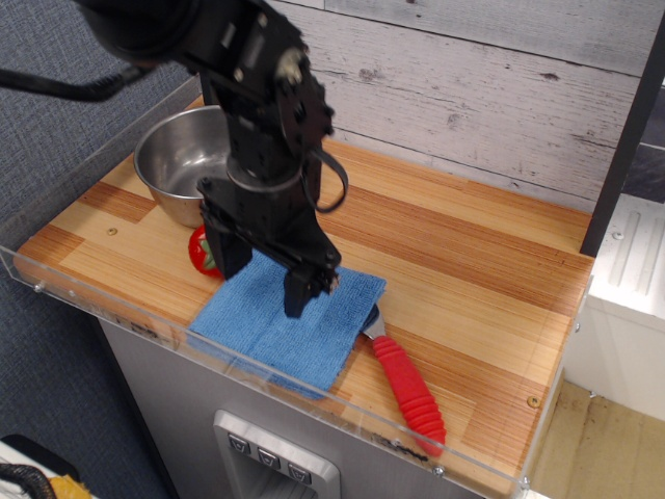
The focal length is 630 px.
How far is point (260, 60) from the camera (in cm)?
25.2
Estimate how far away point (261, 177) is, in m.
0.32
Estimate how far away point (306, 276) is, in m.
0.36
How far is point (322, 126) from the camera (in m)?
0.32
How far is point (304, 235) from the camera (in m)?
0.36
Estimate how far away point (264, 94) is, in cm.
26.7
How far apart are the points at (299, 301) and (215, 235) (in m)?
0.07
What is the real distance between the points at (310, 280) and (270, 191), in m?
0.06
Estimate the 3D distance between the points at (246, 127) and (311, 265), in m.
0.09
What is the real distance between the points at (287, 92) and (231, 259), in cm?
16.1
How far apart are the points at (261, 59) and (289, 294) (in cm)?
16.1
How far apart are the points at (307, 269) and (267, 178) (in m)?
0.07
